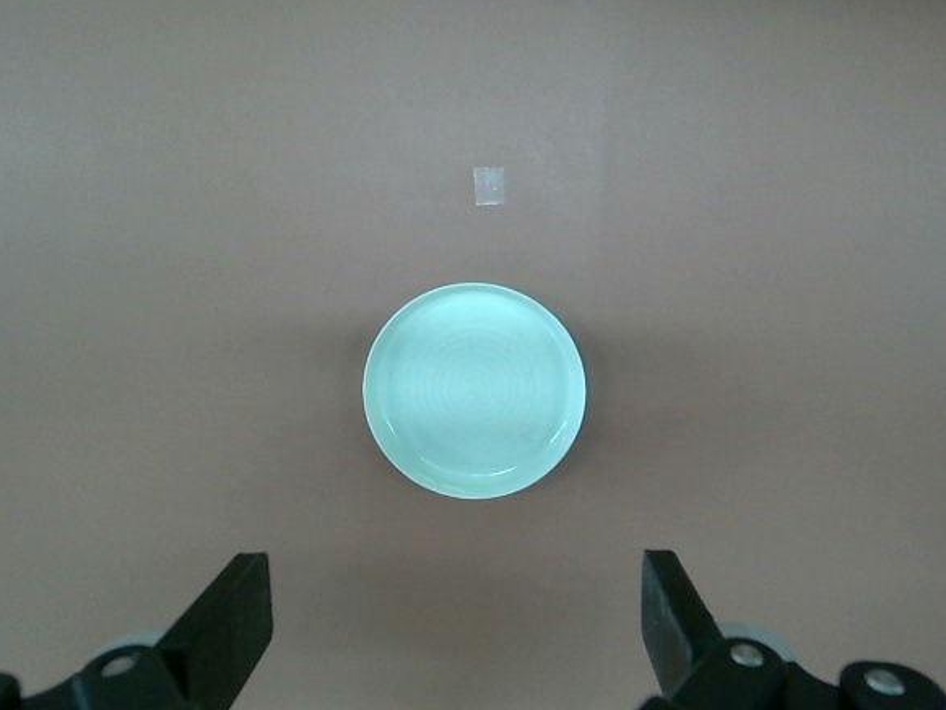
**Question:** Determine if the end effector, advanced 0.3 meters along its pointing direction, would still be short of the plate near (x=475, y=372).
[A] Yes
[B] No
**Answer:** [A]

